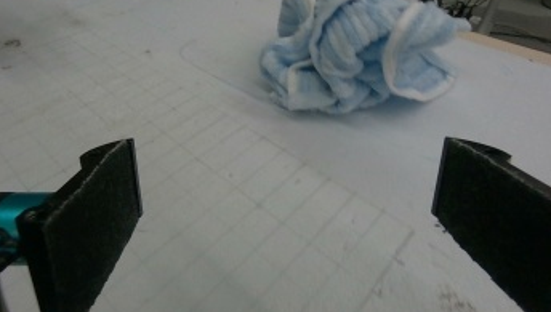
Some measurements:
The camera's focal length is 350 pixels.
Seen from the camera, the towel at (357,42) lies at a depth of 0.232 meters.
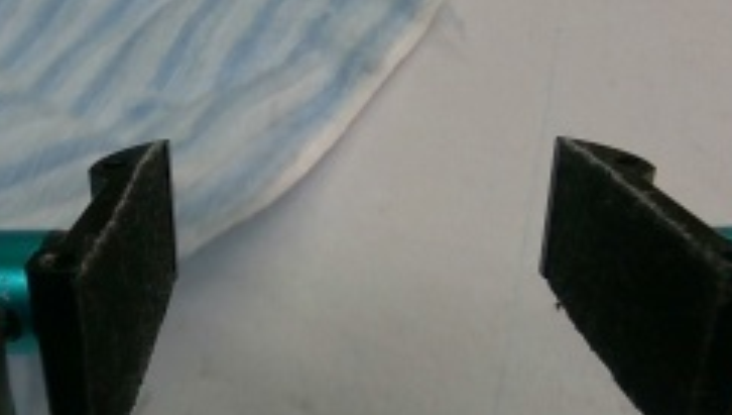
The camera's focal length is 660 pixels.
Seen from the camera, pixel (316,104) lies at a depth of 0.202 meters.
